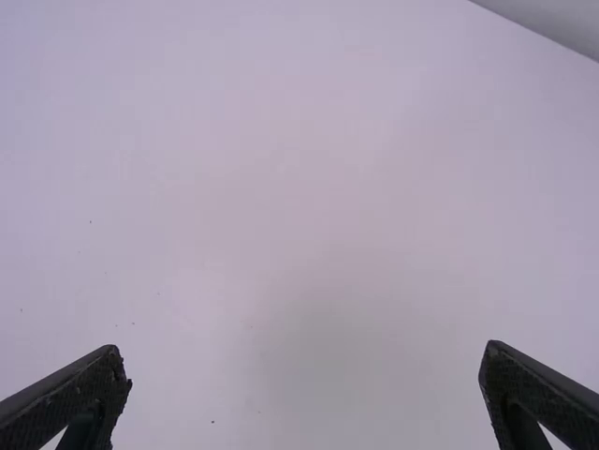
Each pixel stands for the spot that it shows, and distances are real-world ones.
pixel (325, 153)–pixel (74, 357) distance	230 mm
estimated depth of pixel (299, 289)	261 mm
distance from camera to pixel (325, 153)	283 mm
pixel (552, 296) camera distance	263 mm
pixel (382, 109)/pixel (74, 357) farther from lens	Pixel (382, 109)
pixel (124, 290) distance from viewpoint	259 mm
